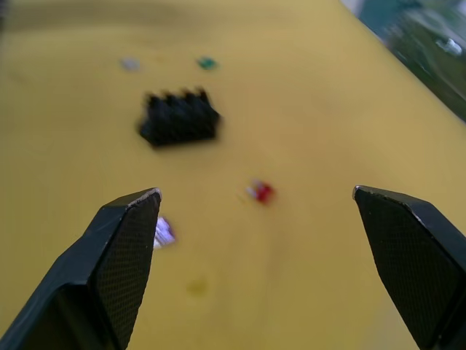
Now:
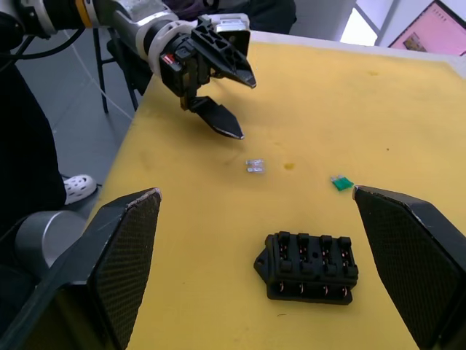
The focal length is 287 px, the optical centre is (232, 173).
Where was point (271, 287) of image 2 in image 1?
[144, 135]
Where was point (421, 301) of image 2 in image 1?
on the gripper
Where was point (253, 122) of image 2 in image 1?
[116, 29]
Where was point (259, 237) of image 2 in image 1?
[133, 109]
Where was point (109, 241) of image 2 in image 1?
on the gripper
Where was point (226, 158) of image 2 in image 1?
[94, 61]
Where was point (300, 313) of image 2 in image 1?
[172, 148]
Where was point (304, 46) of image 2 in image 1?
out of view
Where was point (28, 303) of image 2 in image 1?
on the gripper
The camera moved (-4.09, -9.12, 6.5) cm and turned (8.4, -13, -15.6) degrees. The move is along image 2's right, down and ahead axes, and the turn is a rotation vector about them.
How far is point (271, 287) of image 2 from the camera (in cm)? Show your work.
Same point in image 1: (144, 135)
Lens distortion: small
With the camera's turn undone = (144, 135) rotated by (-8.4, 13, 15.6) degrees = (219, 165)
Disparity in y = 165 − 287 = -122 px
Pixels from centre = 165 − 173 = -8 px
Depth = (focal length × move down − pixels from centre × move ahead) / disparity = (287 × (-9.12) − (-8) × 6.5) / (-122) = (-2617.44 − (-52)) / (-122) = -2565.44 / (-122) = 21.0 cm
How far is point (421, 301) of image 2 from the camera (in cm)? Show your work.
Same point in image 1: it moves with the camera, so can't triangulate
Depth by eye ≈ 6.8 cm
